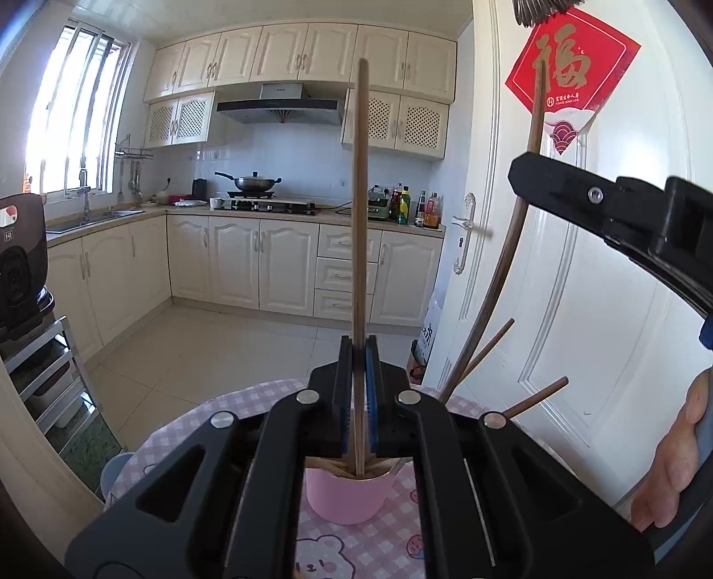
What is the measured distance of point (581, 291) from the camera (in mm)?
376

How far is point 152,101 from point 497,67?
260.7 centimetres

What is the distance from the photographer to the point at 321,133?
2020mm

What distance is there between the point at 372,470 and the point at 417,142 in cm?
200.5

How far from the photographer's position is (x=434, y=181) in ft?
6.62

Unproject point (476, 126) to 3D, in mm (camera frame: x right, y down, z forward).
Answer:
(357, -452, 702)

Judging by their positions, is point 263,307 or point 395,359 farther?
point 263,307

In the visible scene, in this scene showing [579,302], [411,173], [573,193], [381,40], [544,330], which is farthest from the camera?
[411,173]

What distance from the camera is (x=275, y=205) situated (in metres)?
1.81

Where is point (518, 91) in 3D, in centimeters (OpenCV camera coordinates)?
(40.2, -46.1, 49.4)

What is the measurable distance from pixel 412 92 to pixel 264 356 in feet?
6.54

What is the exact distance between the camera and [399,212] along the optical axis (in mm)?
1854

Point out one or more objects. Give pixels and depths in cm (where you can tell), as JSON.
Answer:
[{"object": "checked counter", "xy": [392, 548]}, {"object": "pink cup", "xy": [345, 498], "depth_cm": 16.1}, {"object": "darker stick", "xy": [537, 129]}, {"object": "red door sign", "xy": [575, 74]}]

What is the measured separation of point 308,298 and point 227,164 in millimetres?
1390

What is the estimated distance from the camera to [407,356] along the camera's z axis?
1.69 meters

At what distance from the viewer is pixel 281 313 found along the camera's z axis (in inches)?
75.73

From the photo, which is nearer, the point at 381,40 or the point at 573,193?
the point at 573,193

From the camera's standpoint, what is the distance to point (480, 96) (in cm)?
65.4
